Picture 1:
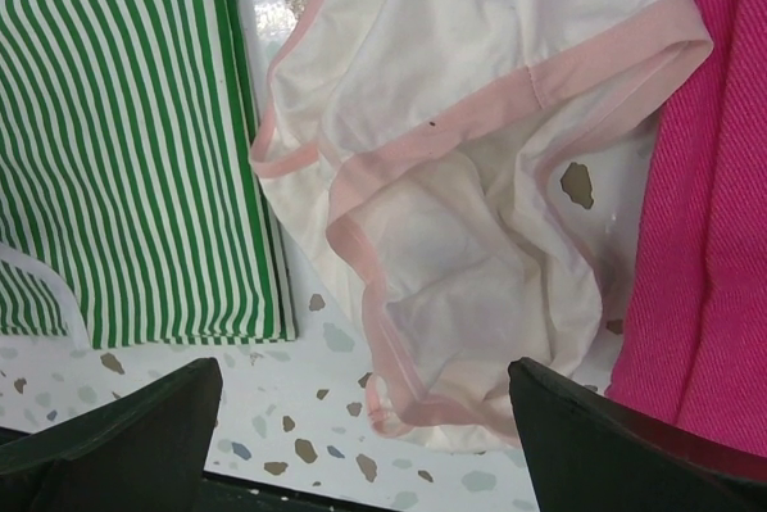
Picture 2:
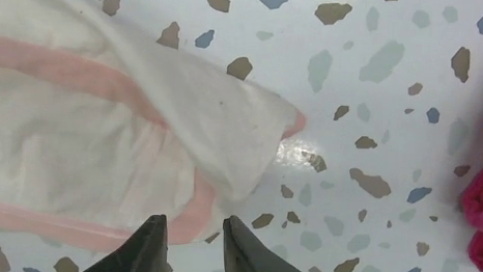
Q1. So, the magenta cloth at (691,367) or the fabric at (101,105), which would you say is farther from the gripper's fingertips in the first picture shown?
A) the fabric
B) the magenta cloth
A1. A

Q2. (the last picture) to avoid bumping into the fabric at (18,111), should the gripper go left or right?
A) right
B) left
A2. A

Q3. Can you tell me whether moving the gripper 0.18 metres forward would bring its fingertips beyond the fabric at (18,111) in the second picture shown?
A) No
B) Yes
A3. B

